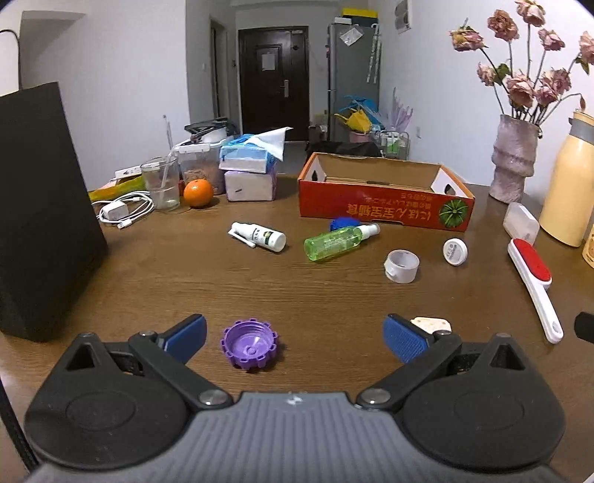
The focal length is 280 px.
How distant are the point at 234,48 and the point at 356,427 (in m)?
5.057

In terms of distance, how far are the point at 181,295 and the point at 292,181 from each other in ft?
1.461

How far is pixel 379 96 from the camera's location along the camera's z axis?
2693mm

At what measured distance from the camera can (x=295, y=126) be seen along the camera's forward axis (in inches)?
180.26

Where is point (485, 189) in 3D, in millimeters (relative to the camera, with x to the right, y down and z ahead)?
(585, -181, 699)

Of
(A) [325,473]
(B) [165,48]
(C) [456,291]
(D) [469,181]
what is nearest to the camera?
(A) [325,473]

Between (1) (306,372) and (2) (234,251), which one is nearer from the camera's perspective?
(1) (306,372)

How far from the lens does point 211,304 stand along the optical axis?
1.075ft

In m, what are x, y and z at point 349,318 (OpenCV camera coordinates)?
(0.062, 0.080, 0.306)

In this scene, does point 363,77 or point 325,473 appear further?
point 363,77

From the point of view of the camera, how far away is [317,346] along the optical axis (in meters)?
0.274

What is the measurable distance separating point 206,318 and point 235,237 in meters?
0.173

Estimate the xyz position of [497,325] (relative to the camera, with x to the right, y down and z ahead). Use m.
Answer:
(0.254, 0.098, 0.273)

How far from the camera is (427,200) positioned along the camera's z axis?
17.75 inches

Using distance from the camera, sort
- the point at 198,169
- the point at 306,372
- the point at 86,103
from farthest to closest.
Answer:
the point at 86,103
the point at 198,169
the point at 306,372

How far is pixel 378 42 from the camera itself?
2360mm

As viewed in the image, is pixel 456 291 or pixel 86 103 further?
pixel 86 103

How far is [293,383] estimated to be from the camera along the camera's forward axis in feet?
0.777

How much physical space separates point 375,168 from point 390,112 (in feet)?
7.162

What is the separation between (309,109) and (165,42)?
2902 millimetres

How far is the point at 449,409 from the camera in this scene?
0.161ft

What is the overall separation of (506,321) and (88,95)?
3.751 m

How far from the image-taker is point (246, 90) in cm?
420.3
